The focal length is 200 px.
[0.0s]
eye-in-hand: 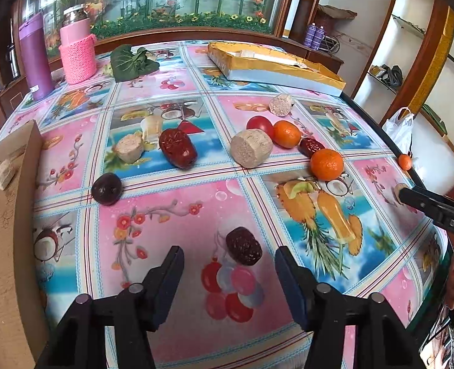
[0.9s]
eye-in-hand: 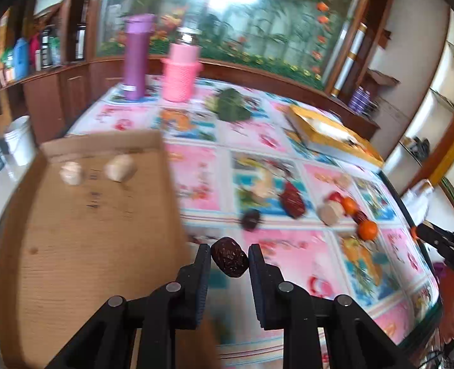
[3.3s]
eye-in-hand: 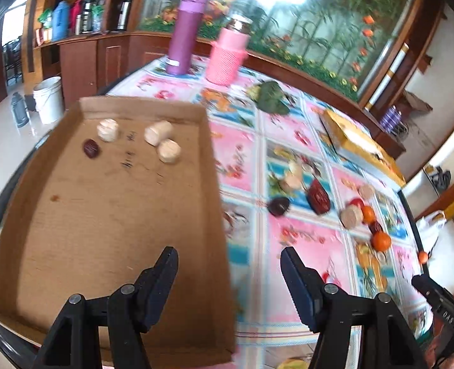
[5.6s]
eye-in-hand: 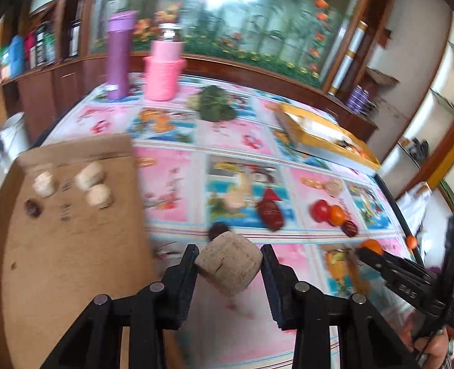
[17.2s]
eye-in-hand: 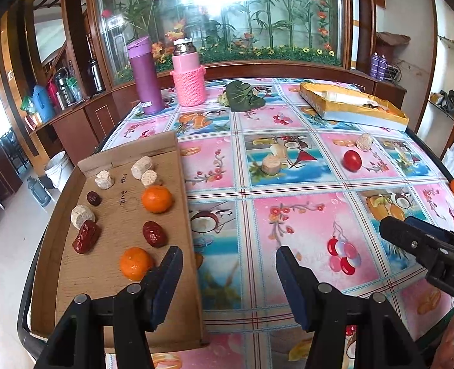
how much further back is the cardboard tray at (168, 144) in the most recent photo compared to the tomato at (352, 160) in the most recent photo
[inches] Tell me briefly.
Something like 2.8 in.
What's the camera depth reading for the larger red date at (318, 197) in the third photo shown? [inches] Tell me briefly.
Looks like 9.7 in.
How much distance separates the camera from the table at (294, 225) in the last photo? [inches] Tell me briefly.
Around 7.9 in.
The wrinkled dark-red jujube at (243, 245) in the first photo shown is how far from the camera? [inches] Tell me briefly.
Roughly 4.7 in from the viewpoint.
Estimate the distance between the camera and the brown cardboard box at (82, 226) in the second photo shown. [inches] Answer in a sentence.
It's about 6.5 in away.
